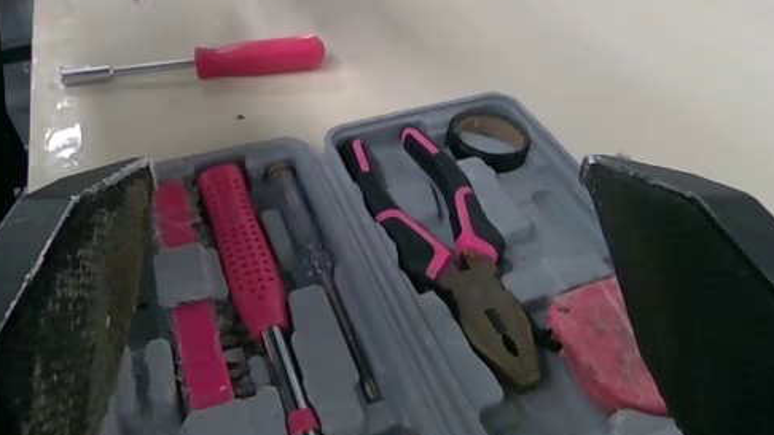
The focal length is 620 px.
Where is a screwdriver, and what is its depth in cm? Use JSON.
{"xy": [285, 53], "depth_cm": 42.1}
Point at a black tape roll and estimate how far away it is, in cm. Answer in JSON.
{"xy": [470, 123], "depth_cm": 35.2}
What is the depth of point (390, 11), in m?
0.493
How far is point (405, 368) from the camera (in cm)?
23.7
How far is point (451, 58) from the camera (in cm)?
44.1
